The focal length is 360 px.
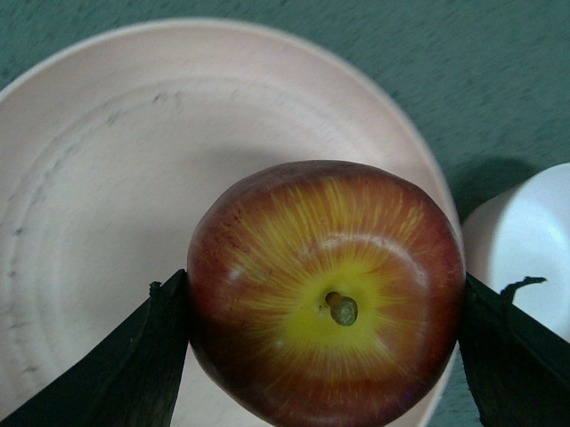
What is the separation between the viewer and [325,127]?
0.181 meters

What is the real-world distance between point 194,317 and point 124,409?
0.028 m

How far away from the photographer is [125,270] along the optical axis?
0.159 meters

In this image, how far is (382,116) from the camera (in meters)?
0.175

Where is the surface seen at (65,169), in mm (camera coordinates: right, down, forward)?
(-96, -22, 155)

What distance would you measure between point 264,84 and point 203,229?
10.8cm

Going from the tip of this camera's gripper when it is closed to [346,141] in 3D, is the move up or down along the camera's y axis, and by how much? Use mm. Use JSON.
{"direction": "up", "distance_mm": 58}

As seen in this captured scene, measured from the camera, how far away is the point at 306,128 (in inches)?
7.13

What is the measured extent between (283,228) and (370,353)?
0.117 feet

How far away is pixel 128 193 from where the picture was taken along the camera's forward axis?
16.3cm

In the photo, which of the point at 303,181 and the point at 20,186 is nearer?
the point at 303,181

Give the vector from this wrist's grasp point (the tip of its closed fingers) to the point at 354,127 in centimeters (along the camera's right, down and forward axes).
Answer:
(2.5, -6.4, 7.7)

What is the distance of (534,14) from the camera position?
245 millimetres

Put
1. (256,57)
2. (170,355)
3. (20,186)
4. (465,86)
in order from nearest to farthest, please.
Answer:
(170,355) → (20,186) → (256,57) → (465,86)

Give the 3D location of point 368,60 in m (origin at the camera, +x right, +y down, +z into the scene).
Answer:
(0.050, -0.093, 0.209)

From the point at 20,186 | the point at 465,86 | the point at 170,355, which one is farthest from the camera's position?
the point at 465,86

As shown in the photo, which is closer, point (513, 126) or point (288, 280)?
point (288, 280)

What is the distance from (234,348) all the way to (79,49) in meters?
0.136

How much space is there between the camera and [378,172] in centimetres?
9.1

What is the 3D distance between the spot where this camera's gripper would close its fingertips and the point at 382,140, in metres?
0.104

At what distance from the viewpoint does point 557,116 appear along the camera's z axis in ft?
0.781

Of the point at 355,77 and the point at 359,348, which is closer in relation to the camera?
the point at 359,348

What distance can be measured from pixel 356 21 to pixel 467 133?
0.096m

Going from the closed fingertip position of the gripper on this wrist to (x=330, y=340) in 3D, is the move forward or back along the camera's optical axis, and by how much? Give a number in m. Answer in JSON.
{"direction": "back", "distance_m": 0.020}

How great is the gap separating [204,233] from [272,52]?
0.374 ft

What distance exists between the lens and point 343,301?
0.261ft

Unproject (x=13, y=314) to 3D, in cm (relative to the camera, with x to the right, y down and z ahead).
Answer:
(-11.2, 3.9, 14.5)
